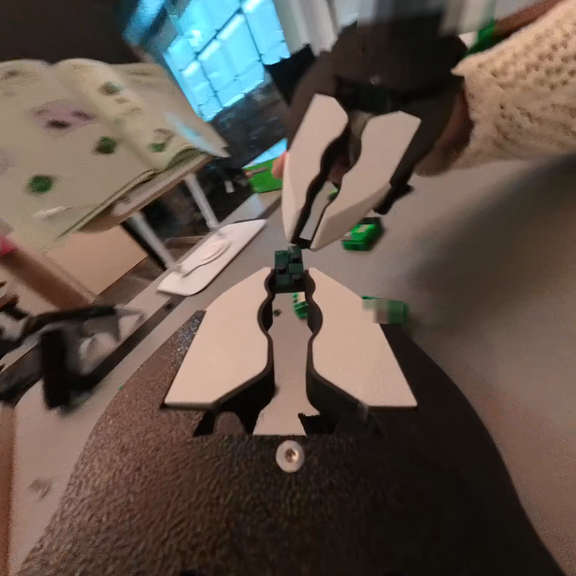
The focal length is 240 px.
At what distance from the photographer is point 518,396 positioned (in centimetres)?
13.9

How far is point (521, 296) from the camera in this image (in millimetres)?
178

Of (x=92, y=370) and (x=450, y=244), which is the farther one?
(x=92, y=370)

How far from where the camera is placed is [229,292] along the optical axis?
105 mm

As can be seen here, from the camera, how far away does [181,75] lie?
4.69m

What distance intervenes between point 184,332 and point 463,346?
184 millimetres

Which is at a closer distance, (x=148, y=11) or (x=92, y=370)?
(x=92, y=370)

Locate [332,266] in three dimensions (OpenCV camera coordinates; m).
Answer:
(0.056, -0.027, 0.305)

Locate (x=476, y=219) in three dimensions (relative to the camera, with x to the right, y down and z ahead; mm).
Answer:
(199, -73, 255)

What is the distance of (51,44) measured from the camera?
0.34m

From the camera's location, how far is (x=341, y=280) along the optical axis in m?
0.28

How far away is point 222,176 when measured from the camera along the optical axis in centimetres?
319.1

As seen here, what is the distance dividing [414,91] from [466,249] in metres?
0.16

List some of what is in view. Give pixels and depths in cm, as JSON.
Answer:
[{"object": "instruction booklet", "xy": [78, 140], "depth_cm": 31.2}, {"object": "small dark green lego assembly", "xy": [288, 272], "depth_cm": 13.0}]

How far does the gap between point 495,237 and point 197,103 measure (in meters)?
6.32

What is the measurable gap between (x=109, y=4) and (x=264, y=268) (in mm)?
5963

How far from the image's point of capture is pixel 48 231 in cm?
29.2

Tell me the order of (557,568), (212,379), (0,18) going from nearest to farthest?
(557,568) → (212,379) → (0,18)
